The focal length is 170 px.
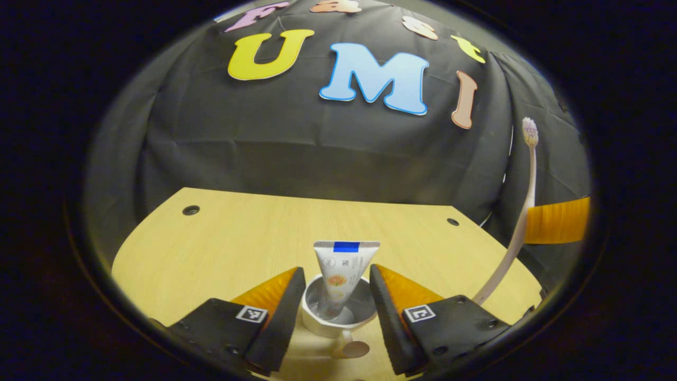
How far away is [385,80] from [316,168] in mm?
407

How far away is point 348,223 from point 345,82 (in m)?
0.475

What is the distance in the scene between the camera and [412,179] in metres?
0.589

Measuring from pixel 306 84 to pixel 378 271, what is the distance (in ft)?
1.777

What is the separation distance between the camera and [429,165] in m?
0.563

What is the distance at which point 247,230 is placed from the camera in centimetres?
33.9

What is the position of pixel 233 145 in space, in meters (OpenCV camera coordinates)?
(-0.347, -0.190, 0.463)

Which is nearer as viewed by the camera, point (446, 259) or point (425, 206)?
point (446, 259)

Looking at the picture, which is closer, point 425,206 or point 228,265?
point 228,265

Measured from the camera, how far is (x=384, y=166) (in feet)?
1.824

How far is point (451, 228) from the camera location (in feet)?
1.608

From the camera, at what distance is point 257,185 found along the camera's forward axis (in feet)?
1.770

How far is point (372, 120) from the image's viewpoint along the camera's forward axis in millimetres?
477

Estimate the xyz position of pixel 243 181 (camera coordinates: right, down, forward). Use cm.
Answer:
(-33.2, -5.5, 52.6)

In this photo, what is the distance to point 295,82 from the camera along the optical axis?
1.277 feet

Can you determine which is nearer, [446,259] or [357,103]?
[446,259]

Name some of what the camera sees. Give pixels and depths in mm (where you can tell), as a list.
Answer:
- toothpaste (341, 275): 117 mm
- white cup (338, 316)
- toothbrush (521, 230)

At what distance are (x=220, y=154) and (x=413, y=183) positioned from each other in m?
0.717
